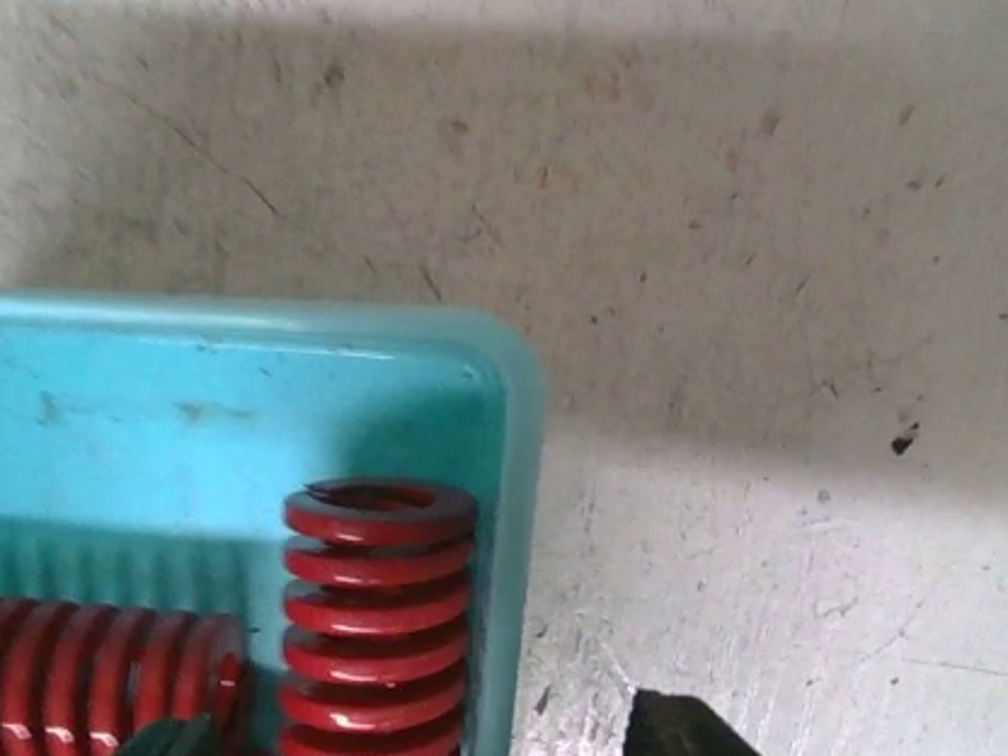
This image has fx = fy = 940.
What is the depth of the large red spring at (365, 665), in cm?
13.9
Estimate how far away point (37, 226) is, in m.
0.164
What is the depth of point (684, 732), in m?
0.079
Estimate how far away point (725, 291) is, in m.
0.150
